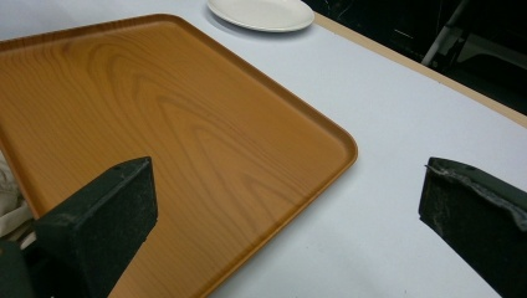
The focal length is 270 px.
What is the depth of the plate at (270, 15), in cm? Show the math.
Physical span ≈ 17.9 cm
Opposite edges: (216, 16), (313, 16)
Span in pixels = 313 - 216 = 97 px
Distance from the camera = focal length · physical span / span in pixels = 270 · 17.9 / 97 = 49.8 cm
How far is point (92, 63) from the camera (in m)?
0.33
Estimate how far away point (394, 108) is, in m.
0.36
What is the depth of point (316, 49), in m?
0.45
